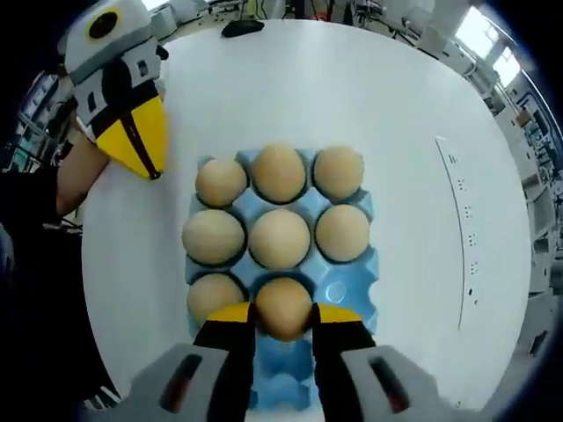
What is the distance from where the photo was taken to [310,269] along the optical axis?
12.2 centimetres

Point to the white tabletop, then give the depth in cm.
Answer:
(388, 114), 20.3 cm

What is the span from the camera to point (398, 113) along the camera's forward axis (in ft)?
0.675

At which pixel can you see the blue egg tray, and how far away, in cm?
(348, 287), 13.2 cm

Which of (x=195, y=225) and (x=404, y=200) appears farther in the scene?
(x=404, y=200)

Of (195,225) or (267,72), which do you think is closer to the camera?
(195,225)

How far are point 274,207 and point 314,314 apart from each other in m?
0.080

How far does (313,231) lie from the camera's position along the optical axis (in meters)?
0.130

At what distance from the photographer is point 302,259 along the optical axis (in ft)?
0.402

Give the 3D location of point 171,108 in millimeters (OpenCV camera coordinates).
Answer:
(-167, -162, 204)

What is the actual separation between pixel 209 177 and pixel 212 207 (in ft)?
0.077

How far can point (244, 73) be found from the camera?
8.59 inches

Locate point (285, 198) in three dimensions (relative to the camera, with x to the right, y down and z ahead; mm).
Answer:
(1, -14, 136)

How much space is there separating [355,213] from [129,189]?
0.255m

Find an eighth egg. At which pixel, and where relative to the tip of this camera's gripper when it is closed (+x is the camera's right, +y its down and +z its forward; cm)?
(283, 307), offset (-1.2, -0.5, -3.1)

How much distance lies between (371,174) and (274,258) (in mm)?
140

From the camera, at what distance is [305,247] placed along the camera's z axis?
0.392 feet

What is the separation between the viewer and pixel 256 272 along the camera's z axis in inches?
4.75

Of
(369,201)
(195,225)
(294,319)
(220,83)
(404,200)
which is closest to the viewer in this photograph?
(294,319)

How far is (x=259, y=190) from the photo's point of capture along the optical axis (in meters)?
0.140
